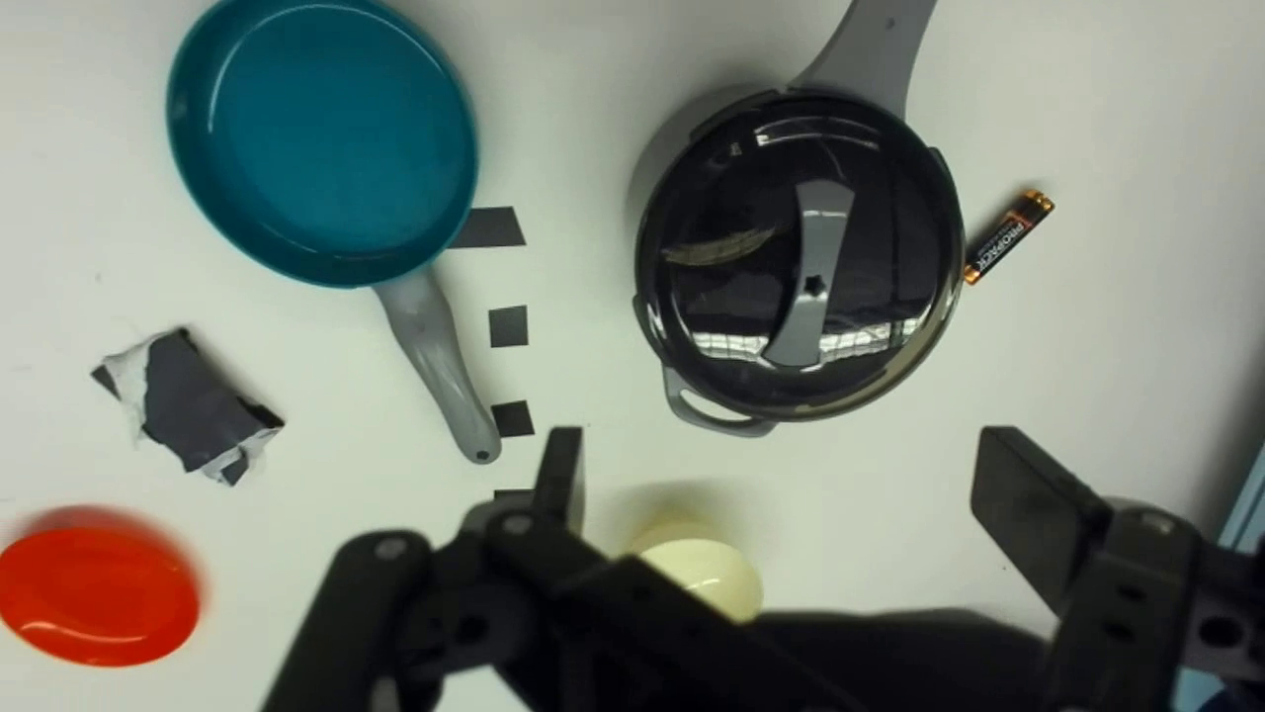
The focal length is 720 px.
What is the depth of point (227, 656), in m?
0.41
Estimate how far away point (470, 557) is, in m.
0.11
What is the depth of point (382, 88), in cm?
29.1
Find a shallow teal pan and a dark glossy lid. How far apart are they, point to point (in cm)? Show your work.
Shallow teal pan: at (322, 122), depth ≈ 29.4 cm
Dark glossy lid: at (801, 238), depth ≈ 23.3 cm
Difference in the image plane ≈ 18.9 cm
Depth difference = 29.4 − 23.3 = 6.1 cm
Total distance = √(difference in the image plane² + depth difference²) = √(18.9² + 6.1²) = 19.9 cm
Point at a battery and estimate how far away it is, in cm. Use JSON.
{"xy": [1030, 209], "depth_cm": 32.7}
